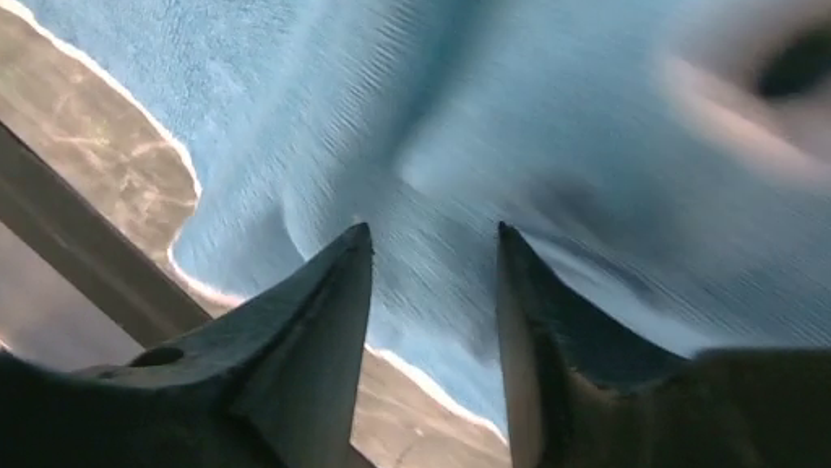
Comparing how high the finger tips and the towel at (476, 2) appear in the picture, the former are lower.
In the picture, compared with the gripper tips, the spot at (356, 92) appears higher.
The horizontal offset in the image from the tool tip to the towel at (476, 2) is 1 centimetre to the right.
